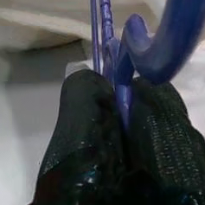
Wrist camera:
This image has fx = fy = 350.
Now determine: the point at x=9, y=7 or the point at x=160, y=118, which is farther from the camera?
The point at x=9, y=7.
Could you figure out which of the point at x=66, y=48 and the point at x=139, y=103 is farther away?
The point at x=66, y=48.
At what distance from the camera does the point at x=69, y=117 appear (cm)? Roughly is fine.
About 7 cm.
What is the distance between the camera and the point at x=22, y=185 (cm)? Roughly is fine.
About 27 cm.
I'm checking: the point at x=114, y=92 further than 20 cm from the camera? (Y/N)
N.
